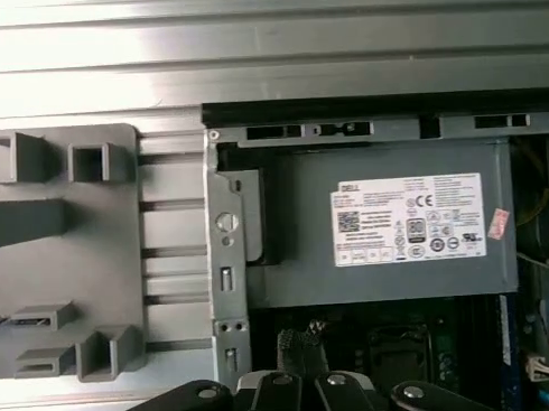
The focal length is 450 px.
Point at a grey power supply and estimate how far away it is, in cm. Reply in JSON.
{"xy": [387, 237], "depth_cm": 22.4}
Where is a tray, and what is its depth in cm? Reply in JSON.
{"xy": [29, 271], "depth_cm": 36.6}
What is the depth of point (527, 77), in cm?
38.4
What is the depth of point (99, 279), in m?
0.368
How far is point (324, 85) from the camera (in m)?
0.382
